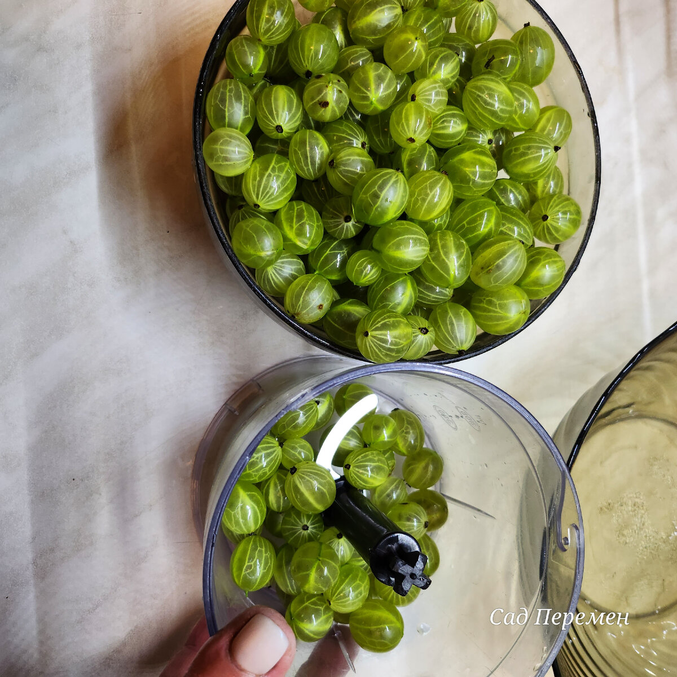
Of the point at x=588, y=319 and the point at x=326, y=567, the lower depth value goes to the point at x=326, y=567.
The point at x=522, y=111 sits 28 centimetres from the camera.
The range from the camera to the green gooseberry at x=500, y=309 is 27 centimetres.
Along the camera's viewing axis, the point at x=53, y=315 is 30 centimetres out.
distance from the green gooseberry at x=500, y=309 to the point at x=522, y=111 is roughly 7 centimetres
